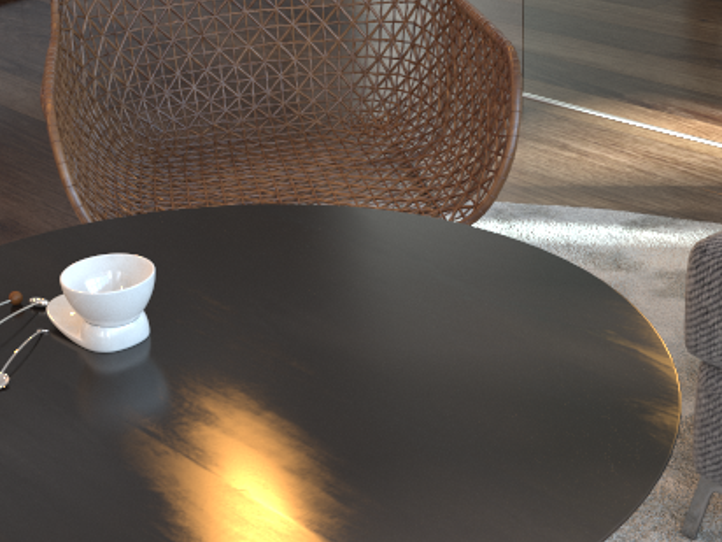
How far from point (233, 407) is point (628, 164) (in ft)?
6.32

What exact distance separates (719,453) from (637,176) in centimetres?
128

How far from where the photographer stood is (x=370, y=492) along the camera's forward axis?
122 cm

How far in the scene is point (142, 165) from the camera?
271 cm

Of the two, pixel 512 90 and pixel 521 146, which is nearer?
pixel 512 90

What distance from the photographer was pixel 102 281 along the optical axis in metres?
1.50

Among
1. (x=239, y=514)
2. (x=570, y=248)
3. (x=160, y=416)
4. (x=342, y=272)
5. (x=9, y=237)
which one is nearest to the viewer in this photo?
(x=239, y=514)

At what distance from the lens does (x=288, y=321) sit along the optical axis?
4.93 feet

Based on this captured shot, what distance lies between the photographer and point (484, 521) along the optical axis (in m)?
1.18

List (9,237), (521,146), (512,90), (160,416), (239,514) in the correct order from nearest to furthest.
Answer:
(239,514)
(160,416)
(512,90)
(9,237)
(521,146)

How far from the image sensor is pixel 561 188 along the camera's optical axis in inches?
120

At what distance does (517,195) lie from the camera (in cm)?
303

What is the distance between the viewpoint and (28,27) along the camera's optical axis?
4370mm

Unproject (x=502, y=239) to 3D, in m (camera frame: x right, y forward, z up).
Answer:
(0.15, 1.66, 0.03)

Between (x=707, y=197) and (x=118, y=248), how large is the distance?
5.14ft

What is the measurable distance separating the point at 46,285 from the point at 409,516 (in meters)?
0.59

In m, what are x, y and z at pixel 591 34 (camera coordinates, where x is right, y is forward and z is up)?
(0.47, 3.36, 0.49)

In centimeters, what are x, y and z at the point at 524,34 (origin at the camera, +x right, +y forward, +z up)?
(35, 350, 51)

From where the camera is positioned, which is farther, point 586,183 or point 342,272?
point 586,183

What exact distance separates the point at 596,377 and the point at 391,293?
0.26 meters

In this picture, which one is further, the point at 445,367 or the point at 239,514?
the point at 445,367

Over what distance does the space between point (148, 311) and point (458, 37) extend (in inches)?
49.3

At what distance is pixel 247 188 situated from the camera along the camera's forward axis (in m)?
2.61
